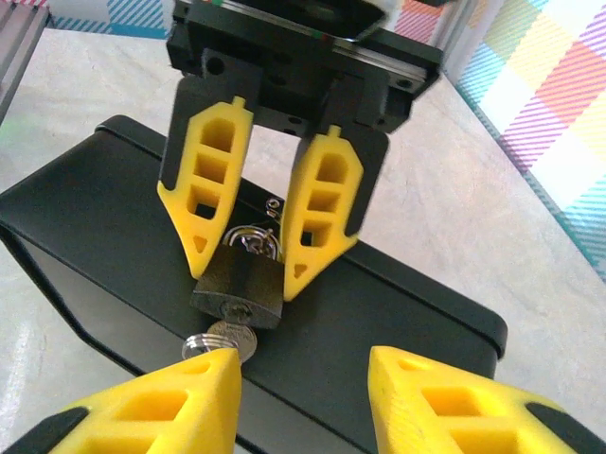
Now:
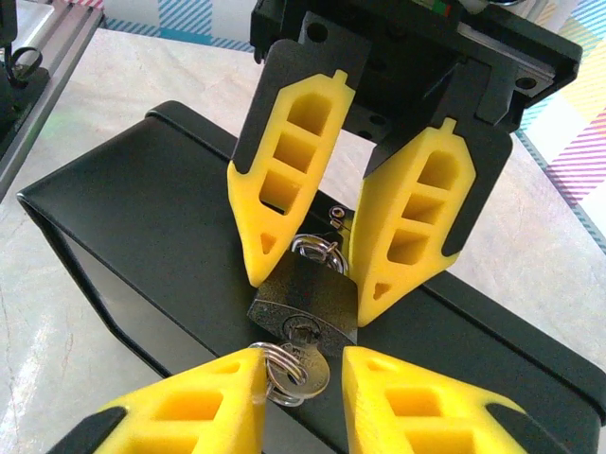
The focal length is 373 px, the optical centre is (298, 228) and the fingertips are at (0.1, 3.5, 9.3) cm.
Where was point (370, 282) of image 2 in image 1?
[290, 264]
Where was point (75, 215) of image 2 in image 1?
[36, 223]
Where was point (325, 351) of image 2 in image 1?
[255, 325]
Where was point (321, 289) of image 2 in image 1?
[248, 276]
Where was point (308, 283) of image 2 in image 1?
[237, 272]
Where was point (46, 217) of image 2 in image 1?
[8, 227]
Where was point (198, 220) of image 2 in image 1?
[149, 221]
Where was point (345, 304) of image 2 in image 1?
[270, 285]
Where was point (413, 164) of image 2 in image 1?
[310, 165]
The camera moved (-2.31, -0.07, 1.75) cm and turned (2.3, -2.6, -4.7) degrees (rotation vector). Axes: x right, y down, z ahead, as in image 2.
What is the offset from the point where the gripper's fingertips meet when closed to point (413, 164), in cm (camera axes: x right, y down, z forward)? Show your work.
In image 1: (310, 165)
Lens distortion: small
Without the rotation = (310, 165) rotated by (-2.3, 2.6, 4.7) degrees = (331, 182)
Shift in x = 331 - 413 = -82 px
Pixels from centre = 331 - 298 = 33 px
Depth = (focal length * move right - pixels from centre * move ahead) / shift = (373 * (-2.31) - 33 * 1.75) / (-82) = (-861.63 - 57.75) / (-82) = -919.38 / (-82) = 11.2 cm
Right of the camera = (x - centre x) * depth / focal length = (413 - 298) * 11.2 / 373 = 3.5 cm
Down from the camera = (y - centre y) * depth / focal length = (164 - 228) * 11.2 / 373 = -1.9 cm
Offset = (right, down, depth) - fingertips = (3.5, -1.9, 11.2) - (0.1, 3.5, 9.3) = (3.4, -5.4, 1.9) cm
Between the fingers? no
